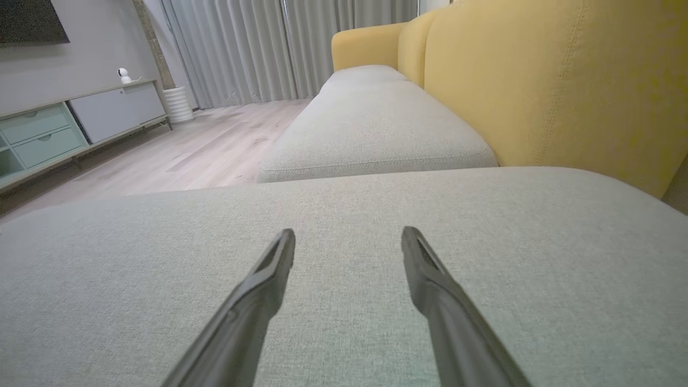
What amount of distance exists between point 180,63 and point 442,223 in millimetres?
4290

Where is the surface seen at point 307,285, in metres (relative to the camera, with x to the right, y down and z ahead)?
(-0.030, 0.058, 0.219)

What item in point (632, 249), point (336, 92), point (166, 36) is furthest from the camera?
point (166, 36)

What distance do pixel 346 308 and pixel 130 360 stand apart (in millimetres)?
158

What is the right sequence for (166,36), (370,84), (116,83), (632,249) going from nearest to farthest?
1. (632,249)
2. (370,84)
3. (116,83)
4. (166,36)

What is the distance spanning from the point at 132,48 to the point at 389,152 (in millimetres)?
3424

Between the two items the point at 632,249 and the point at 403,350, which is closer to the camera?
the point at 403,350

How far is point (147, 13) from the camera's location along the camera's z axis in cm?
263.6

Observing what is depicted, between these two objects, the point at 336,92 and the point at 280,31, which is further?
the point at 280,31

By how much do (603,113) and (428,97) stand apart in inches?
23.63

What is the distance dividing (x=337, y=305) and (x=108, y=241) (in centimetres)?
30.5

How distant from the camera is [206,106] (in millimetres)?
3678

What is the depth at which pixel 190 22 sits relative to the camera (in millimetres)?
3149

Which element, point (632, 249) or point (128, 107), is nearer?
point (632, 249)

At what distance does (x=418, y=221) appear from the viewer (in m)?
0.280

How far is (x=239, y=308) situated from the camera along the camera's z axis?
71mm

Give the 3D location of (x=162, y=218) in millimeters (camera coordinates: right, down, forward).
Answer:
(-242, 4, 348)

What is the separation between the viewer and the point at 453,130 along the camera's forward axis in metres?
0.628

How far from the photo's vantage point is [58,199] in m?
1.486

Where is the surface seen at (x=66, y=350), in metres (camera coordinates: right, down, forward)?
(-0.215, 0.105, 0.192)

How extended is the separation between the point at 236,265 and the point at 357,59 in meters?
2.722

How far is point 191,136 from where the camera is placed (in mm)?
2366

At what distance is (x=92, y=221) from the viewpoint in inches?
14.64
